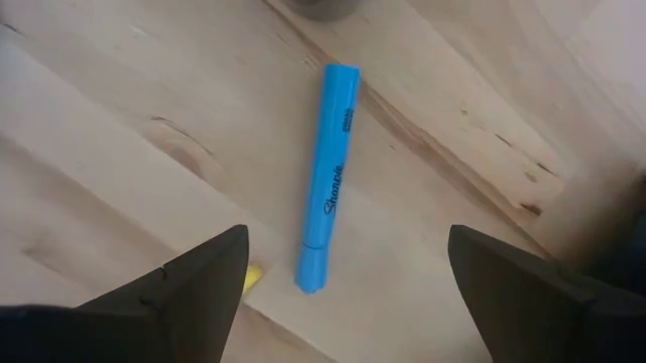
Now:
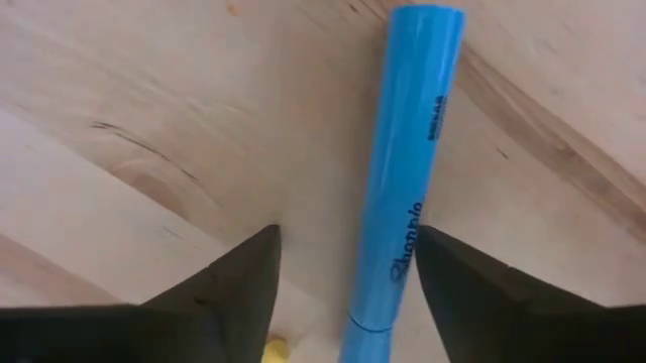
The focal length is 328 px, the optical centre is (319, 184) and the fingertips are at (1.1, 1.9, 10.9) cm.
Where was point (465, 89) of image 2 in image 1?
[371, 111]
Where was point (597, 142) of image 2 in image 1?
[439, 140]
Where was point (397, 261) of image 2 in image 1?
[327, 201]
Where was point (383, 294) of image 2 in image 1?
[319, 223]
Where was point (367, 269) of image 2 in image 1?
[310, 207]
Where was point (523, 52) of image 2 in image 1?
[398, 91]
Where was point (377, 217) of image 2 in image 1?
[316, 173]
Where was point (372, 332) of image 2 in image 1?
[314, 249]
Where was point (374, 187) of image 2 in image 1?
[315, 157]
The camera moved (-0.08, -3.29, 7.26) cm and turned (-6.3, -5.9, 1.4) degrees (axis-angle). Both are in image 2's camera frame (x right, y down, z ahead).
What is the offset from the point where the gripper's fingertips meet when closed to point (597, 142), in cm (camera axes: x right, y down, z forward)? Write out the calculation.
Same point in image 1: (439, 140)
Lens distortion: small
With the camera's turn undone = (439, 140) rotated by (6.3, 5.9, -1.4) degrees = (481, 96)
Disparity in x = 481 - 597 = -116 px
Pixels from centre = 481 - 319 = 162 px
Depth = (focal length × move right - pixels from centre × move ahead) / disparity = (328 × (-0.08) - 162 × 7.26) / (-116) = (-26.24 - 1176.12) / (-116) = -1202.36 / (-116) = 10.4 cm
Right of the camera = (x - centre x) × depth / focal length = (597 - 319) × 10.4 / 328 = 8.8 cm
Down from the camera = (y - centre y) × depth / focal length = (142 - 184) × 10.4 / 328 = -1.3 cm
From the fingertips = (right, down, depth) - fingertips = (8.8, -1.3, 10.4) - (1.1, 1.9, 10.9) = (7.7, -3.2, -0.5) cm
Would closing now pinch that exact spot? no
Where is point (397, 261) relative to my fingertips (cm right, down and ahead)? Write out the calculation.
Same point in image 1: (327, 201)
Lens distortion: small
With the camera's turn undone = (327, 201) rotated by (6.3, 5.9, -1.4) degrees = (361, 164)
Disparity in y = 164 - 261 = -97 px
Pixels from centre = 164 - 184 = -20 px
Depth = (focal length × move down - pixels from centre × move ahead) / disparity = (328 × (-3.29) - (-20) × 7.26) / (-97) = (-1079.12 - (-145.2)) / (-97) = -933.92 / (-97) = 9.6 cm
Right of the camera = (x - centre x) × depth / focal length = (397 - 319) × 9.6 / 328 = 2.3 cm
Down from the camera = (y - centre y) × depth / focal length = (261 - 184) × 9.6 / 328 = 2.3 cm
From the fingertips = (right, down, depth) - fingertips = (2.3, 2.3, 9.6) - (1.1, 1.9, 10.9) = (1.2, 0.4, -1.3) cm
Would closing now pinch that exact spot? yes
